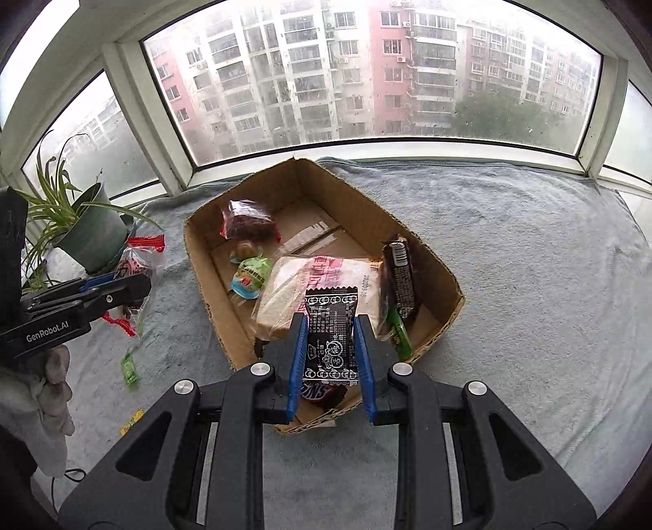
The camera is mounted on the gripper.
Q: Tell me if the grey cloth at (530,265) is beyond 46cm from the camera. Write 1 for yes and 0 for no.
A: 0
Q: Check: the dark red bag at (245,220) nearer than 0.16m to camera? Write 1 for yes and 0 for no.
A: 0
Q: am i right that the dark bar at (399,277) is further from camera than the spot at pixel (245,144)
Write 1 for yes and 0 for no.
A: 0
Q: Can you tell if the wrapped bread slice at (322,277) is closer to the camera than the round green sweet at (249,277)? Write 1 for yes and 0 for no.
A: 1
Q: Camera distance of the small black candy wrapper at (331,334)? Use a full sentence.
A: The depth of the small black candy wrapper at (331,334) is 0.119m.
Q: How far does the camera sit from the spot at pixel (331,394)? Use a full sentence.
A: In this image, the depth of the spot at pixel (331,394) is roughly 0.166m.
